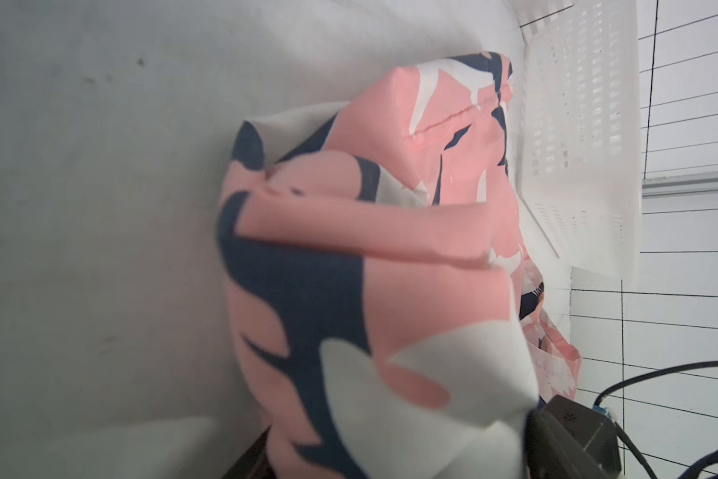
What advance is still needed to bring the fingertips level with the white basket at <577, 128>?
9.7 inches
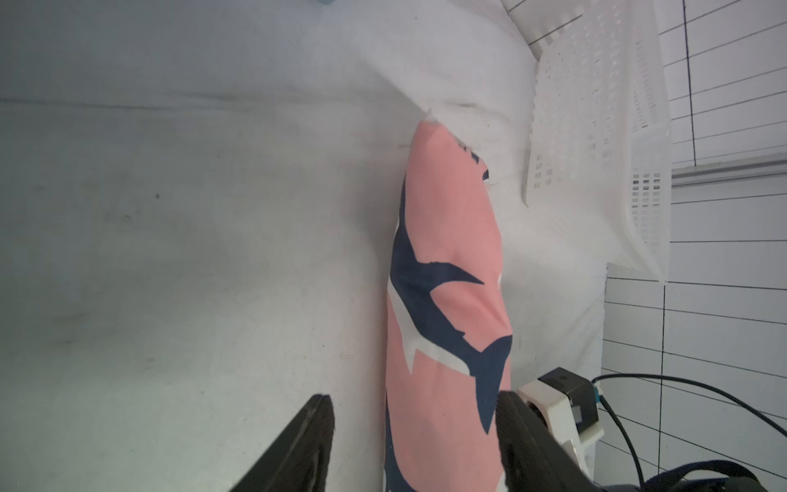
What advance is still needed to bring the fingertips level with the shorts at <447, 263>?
2.9 inches
